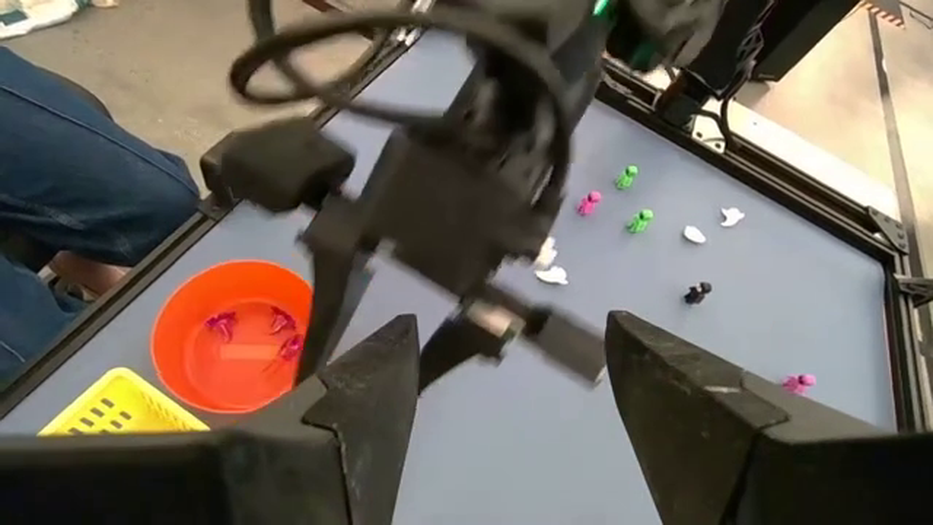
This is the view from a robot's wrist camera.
Operator: vertical offset of the yellow basket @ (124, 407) from the tool axis in the gripper frame? Use metres.
Robot: 0.15 m down.
Operator: Left or right of the claw is the round orange plastic bowl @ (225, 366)?
Robot: Left.
Operator: What's the depth of the yellow basket in this frame? Use metres.
Robot: 0.32 m.
Operator: How far sideways must you move the gripper to be aligned with the yellow basket? Use metres.
Robot: 0.24 m to the left.
Operator: vertical distance from gripper axis to the round orange plastic bowl (gripper frame)? Use metres.
Robot: 0.15 m down.
